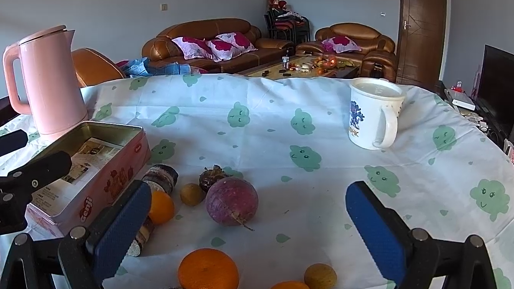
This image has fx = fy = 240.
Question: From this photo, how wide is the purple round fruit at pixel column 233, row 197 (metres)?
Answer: 0.051 m or so.

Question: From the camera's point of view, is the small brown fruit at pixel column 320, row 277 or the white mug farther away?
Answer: The more distant is the white mug.

